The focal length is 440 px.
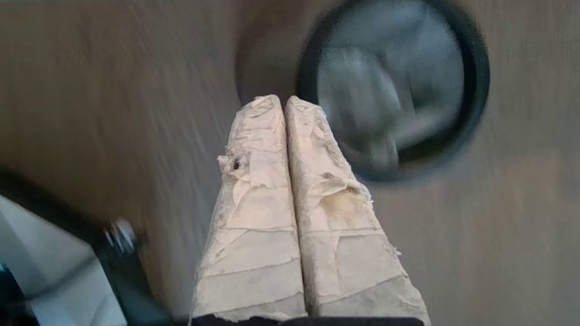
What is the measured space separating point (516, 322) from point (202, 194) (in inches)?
26.54

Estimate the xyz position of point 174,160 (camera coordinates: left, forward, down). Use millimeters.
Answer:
(201, 744, -4)

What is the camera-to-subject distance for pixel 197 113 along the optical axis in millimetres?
735

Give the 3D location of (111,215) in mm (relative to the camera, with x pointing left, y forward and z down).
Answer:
(310, 736, 92)

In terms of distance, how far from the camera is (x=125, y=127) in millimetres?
710

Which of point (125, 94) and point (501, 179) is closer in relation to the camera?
point (125, 94)

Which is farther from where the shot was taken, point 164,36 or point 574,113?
point 574,113

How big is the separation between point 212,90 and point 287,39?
0.519 ft

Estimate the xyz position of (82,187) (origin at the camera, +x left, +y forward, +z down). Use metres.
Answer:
(0.353, 0.713, 0.043)

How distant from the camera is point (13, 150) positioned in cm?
67.1

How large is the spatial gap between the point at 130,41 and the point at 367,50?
396 millimetres

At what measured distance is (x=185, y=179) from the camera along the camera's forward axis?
755mm

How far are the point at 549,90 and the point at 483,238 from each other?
12.43 inches

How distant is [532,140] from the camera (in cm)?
89.4

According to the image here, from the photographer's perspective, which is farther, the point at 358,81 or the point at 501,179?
the point at 501,179

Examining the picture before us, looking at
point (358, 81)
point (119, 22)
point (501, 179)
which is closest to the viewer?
point (358, 81)

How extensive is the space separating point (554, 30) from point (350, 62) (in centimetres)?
59.1

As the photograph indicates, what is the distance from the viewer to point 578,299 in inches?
37.52

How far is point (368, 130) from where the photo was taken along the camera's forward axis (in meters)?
0.563

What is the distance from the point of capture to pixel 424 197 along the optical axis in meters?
0.846

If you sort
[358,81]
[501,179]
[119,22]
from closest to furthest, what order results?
1. [358,81]
2. [119,22]
3. [501,179]

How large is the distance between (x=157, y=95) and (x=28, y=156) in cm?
23.4

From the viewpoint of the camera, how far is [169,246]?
0.775 m
